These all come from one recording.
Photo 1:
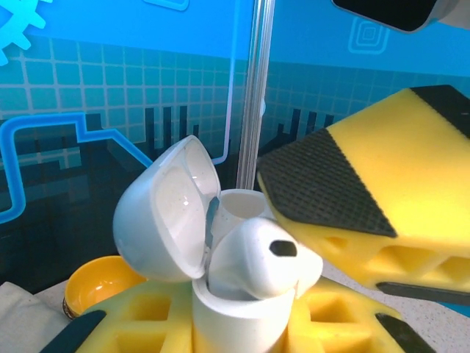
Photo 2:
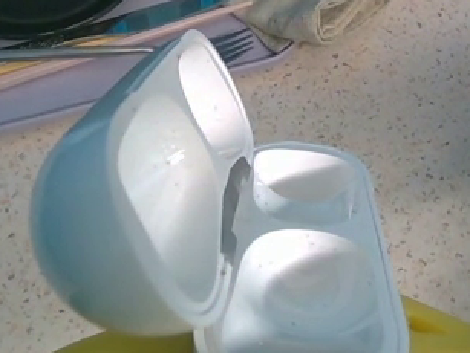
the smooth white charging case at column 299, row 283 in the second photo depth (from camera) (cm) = 7
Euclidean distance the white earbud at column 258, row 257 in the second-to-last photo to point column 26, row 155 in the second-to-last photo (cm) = 48
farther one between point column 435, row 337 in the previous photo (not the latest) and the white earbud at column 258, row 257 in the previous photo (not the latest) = point column 435, row 337 in the previous photo (not the latest)
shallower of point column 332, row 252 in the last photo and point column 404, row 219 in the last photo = point column 332, row 252 in the last photo
